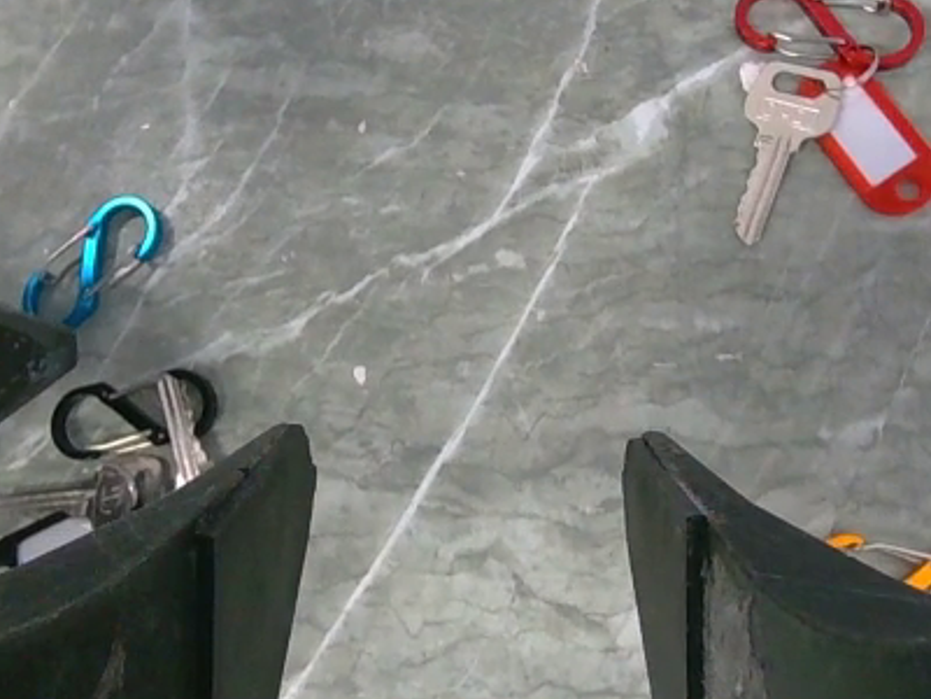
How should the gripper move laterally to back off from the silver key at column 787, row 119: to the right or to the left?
Left
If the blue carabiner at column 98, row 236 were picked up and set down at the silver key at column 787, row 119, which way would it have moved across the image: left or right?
Right
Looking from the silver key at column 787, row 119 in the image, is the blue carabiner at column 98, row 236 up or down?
Down
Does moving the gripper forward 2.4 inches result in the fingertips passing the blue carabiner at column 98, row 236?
Nope
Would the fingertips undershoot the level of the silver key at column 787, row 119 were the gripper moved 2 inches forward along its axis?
Yep
